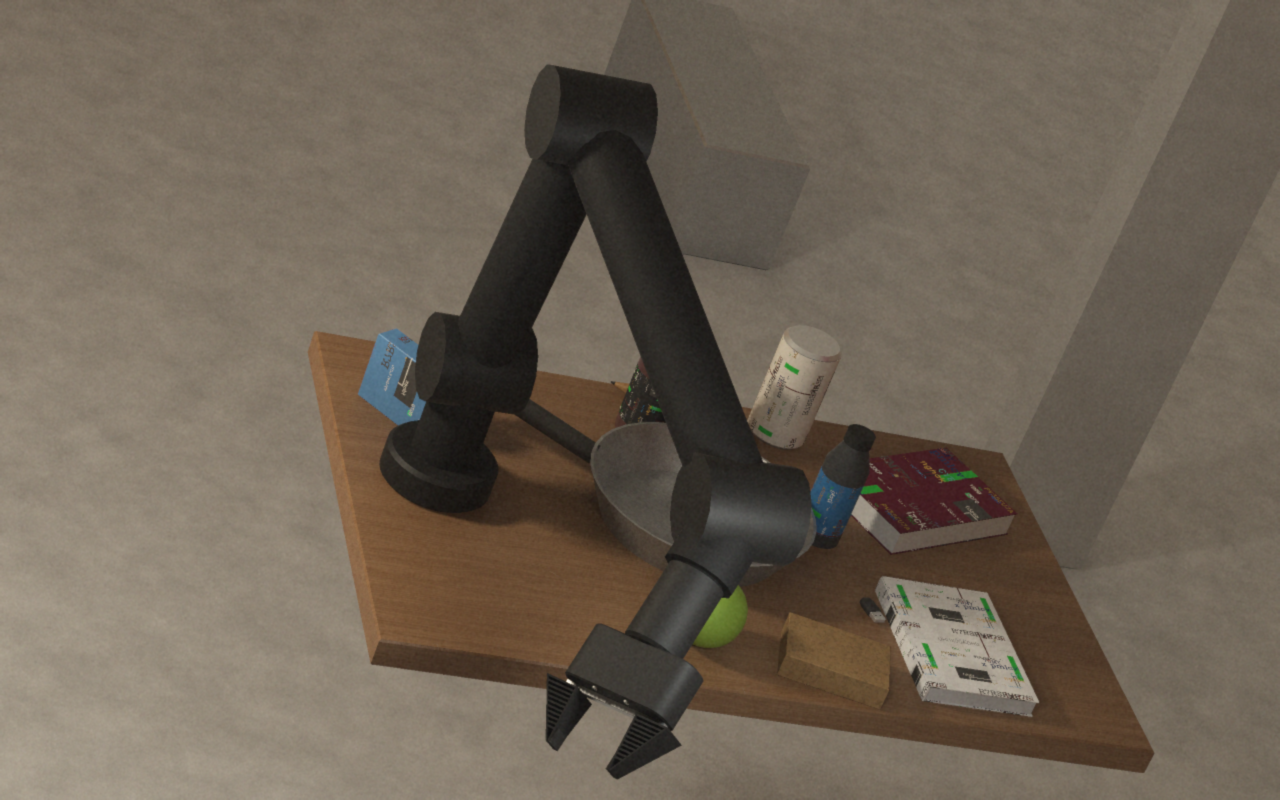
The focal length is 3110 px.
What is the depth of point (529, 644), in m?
2.87
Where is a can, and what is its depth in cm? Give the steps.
Position in the image: (794, 387)
Endpoints: (769, 445), (818, 330)
Span in pixels = sqrt((818 - 769)**2 + (445 - 330)**2) = 125 px
True span ~ 13.4 cm
Depth = focal length * true span / span in pixels = 3110 * 13.4 / 125 = 333.4 cm
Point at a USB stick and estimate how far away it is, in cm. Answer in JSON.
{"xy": [872, 610], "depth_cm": 310.0}
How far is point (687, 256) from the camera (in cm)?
513.0
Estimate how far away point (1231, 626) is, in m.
4.70
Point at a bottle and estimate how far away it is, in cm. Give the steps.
Position in the image: (840, 485)
Endpoints: (812, 545), (864, 426)
Span in pixels = sqrt((864 - 812)**2 + (545 - 426)**2) = 130 px
True span ~ 13.8 cm
Depth = focal length * true span / span in pixels = 3110 * 13.8 / 130 = 330.1 cm
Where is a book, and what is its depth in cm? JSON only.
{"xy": [955, 646], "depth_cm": 307.5}
